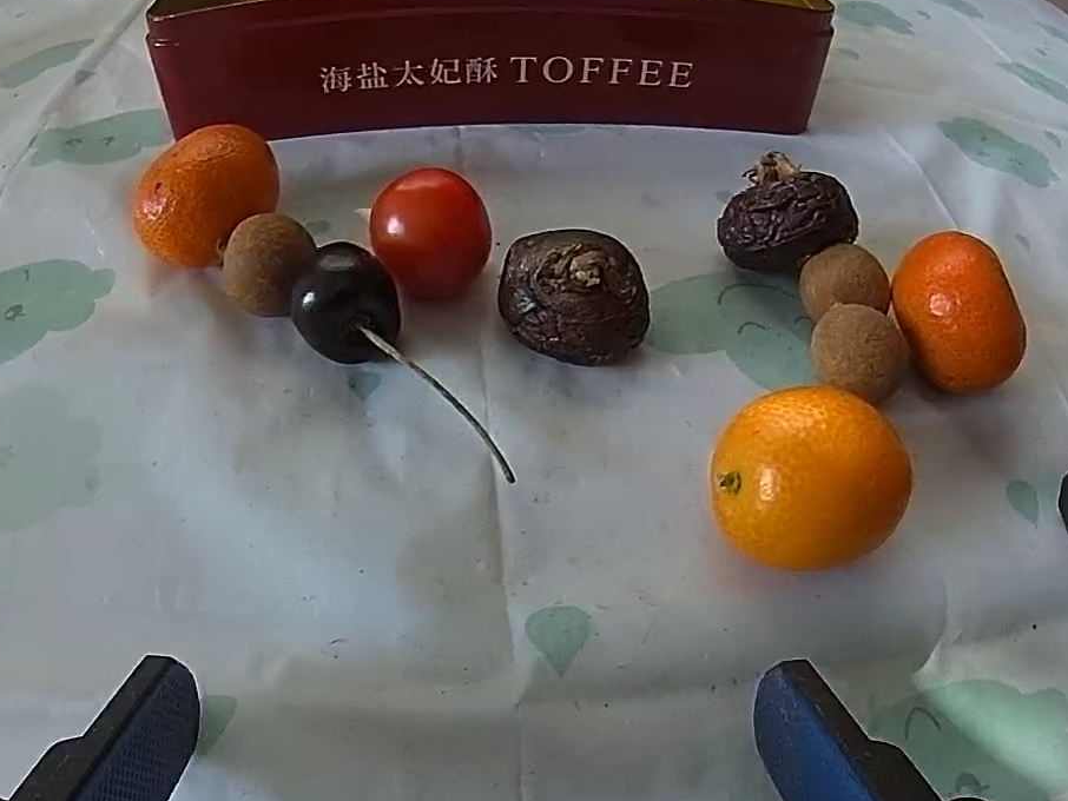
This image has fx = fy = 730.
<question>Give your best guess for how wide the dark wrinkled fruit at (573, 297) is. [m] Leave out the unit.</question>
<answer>0.034</answer>
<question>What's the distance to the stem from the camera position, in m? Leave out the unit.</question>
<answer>0.153</answer>
